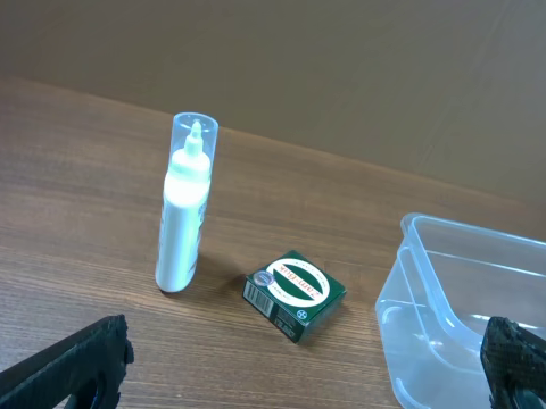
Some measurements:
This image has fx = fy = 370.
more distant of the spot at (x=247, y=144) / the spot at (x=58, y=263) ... spot at (x=247, y=144)
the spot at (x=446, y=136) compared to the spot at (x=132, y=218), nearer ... spot at (x=132, y=218)
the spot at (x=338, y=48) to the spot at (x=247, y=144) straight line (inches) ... 7.7
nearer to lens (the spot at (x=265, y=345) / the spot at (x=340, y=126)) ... spot at (x=265, y=345)
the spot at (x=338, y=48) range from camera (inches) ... 20.8
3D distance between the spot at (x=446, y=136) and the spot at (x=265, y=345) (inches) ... 18.9
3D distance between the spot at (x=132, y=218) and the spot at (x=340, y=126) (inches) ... 14.1
